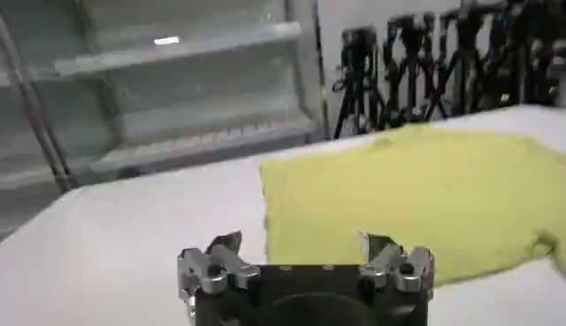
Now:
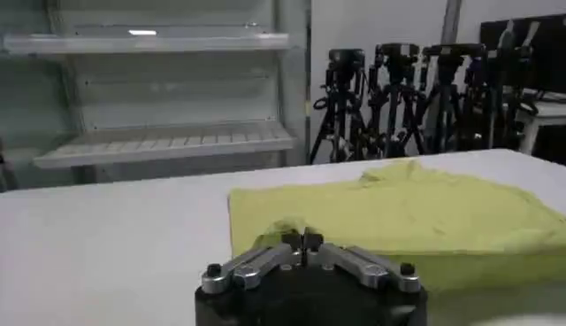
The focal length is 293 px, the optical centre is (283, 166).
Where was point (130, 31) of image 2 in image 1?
[155, 41]
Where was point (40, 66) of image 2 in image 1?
[85, 84]
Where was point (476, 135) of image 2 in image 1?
[503, 97]
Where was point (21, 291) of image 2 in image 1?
[104, 253]
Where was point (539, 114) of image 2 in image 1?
out of view
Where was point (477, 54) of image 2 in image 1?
[499, 12]
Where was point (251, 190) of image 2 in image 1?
[274, 168]
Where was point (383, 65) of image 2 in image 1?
[397, 38]
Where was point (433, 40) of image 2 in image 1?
[450, 4]
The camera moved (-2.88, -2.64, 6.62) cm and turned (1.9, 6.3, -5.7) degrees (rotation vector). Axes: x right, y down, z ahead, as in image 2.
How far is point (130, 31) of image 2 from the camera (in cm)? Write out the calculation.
Match in image 1: (155, 41)
Lens distortion: small
Corrected for the turn = (155, 41) rotated by (-1.9, -6.3, 5.7) degrees = (130, 32)
Parallax in y = 32 - 31 = 1 px, too small to triangulate
Depth by eye: about 125.1 cm
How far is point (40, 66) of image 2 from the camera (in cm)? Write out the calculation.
Match in image 1: (85, 84)
Lens distortion: small
Corrected for the turn = (85, 84) rotated by (-1.9, -6.3, 5.7) degrees = (46, 66)
Parallax in x = 46 - 40 = 6 px, too small to triangulate
Depth by eye: about 110.9 cm
